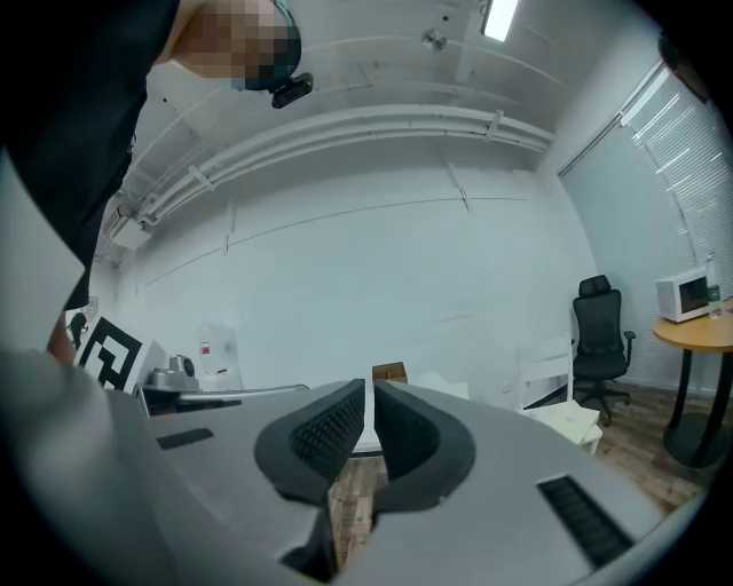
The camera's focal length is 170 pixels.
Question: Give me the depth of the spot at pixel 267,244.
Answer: about 151 centimeters

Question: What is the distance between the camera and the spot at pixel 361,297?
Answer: about 138 centimeters

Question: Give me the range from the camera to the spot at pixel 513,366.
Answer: about 120 centimeters

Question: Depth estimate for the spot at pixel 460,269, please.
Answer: about 136 centimeters

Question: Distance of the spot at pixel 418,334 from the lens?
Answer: about 130 centimeters

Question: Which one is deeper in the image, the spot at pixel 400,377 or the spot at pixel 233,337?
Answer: the spot at pixel 233,337

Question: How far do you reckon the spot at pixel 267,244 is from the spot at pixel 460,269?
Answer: about 179 centimeters

